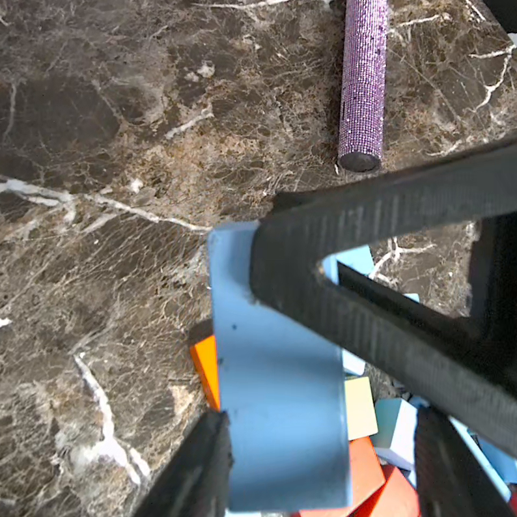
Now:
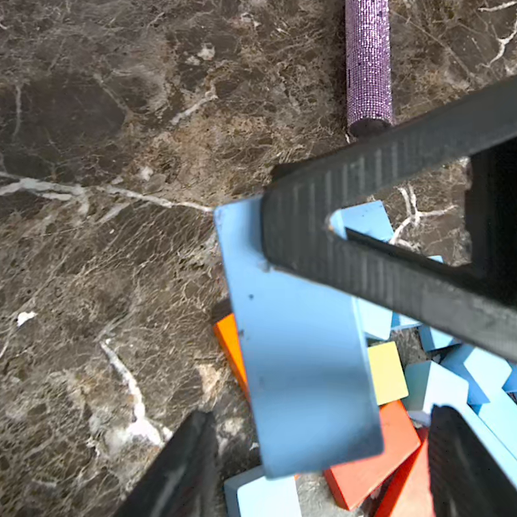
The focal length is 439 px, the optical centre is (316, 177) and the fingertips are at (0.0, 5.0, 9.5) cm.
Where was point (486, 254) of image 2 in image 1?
[484, 315]
